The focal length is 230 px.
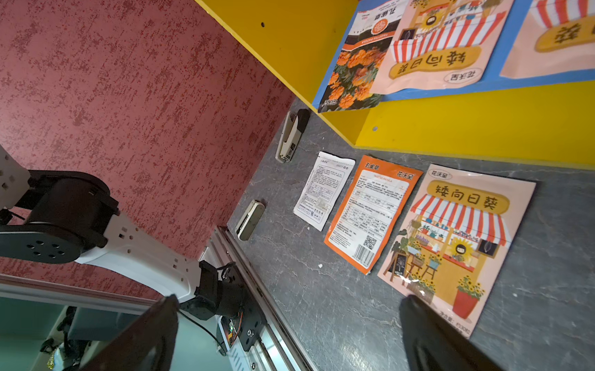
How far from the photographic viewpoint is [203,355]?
56.4 centimetres

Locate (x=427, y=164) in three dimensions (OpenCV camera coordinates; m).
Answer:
(0.196, -0.031, 0.367)

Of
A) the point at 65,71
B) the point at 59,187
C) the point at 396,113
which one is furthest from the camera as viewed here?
the point at 65,71

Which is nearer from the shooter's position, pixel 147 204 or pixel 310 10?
pixel 310 10

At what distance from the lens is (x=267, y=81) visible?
76.8cm

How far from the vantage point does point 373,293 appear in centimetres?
35.0

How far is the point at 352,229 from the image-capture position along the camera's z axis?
16.15 inches

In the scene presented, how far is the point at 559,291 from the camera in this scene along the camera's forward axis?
233 millimetres

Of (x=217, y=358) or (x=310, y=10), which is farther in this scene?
(x=217, y=358)

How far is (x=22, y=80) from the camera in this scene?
0.468 meters

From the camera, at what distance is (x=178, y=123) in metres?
0.654

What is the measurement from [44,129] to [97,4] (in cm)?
29.6

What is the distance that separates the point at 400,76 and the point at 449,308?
253 millimetres

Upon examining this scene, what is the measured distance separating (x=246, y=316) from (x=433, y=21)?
0.559 m

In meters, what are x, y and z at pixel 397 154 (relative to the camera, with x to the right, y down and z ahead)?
(0.170, -0.051, 0.411)

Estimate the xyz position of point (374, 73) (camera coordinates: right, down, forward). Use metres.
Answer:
(0.098, -0.135, 0.304)

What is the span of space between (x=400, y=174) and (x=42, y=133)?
0.771m

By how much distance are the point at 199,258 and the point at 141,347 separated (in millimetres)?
790

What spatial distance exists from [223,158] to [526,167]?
0.692m

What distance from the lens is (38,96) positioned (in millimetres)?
487

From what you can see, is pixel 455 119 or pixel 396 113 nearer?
pixel 455 119

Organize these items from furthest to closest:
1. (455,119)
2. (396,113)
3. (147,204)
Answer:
(147,204), (396,113), (455,119)

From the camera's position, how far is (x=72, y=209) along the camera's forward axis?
0.264 metres
